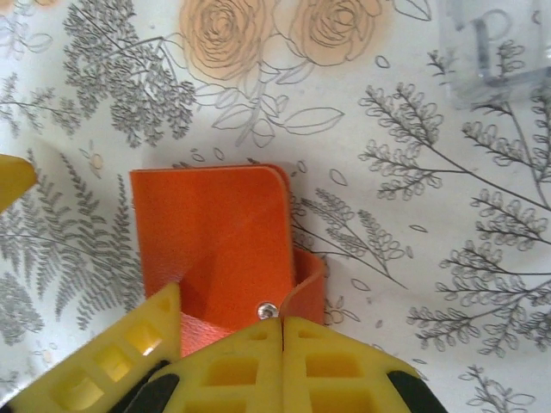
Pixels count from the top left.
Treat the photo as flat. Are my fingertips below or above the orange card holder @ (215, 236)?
below

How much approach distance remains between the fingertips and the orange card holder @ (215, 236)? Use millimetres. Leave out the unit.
31

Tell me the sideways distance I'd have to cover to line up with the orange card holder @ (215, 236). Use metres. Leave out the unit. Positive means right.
-0.022

